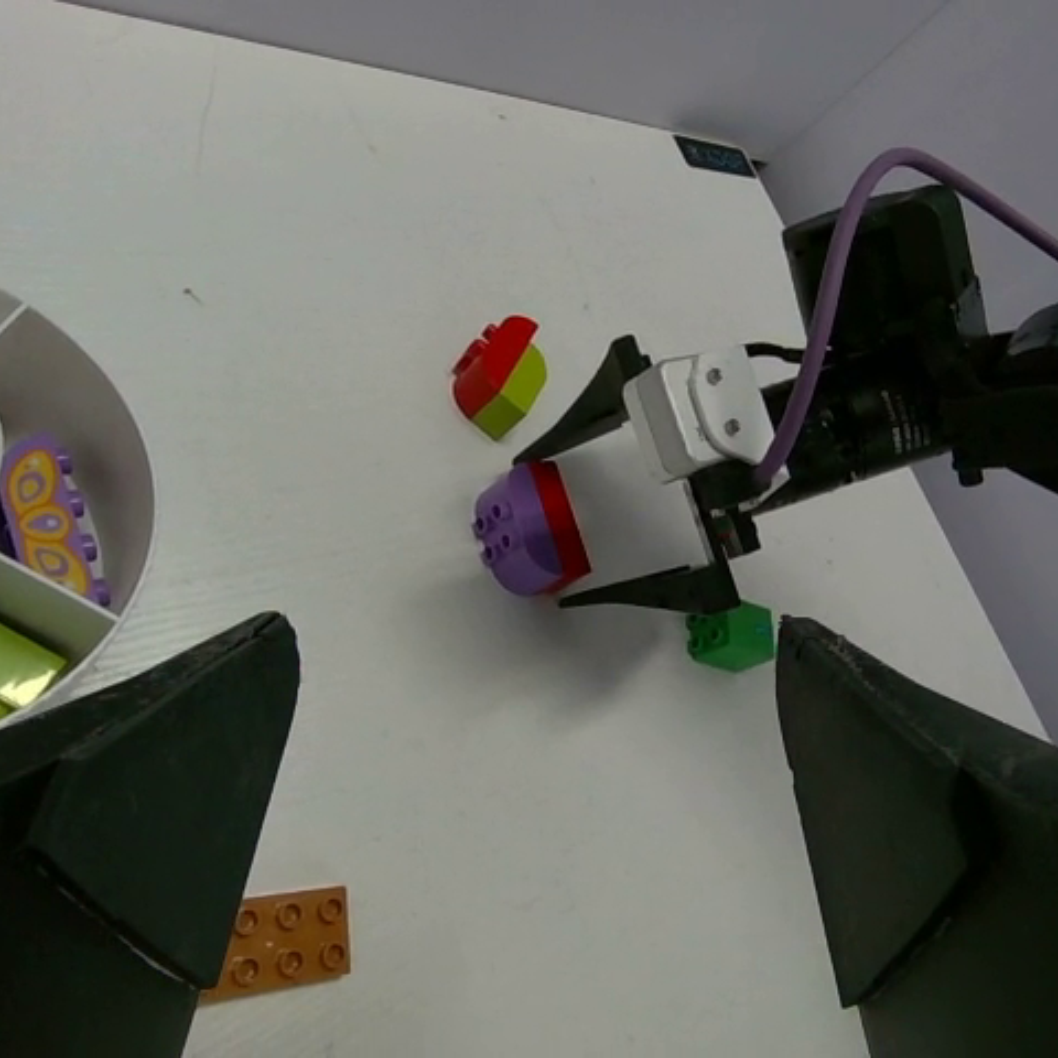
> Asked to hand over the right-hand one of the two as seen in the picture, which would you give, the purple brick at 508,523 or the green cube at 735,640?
The green cube
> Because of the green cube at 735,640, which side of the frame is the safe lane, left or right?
Left
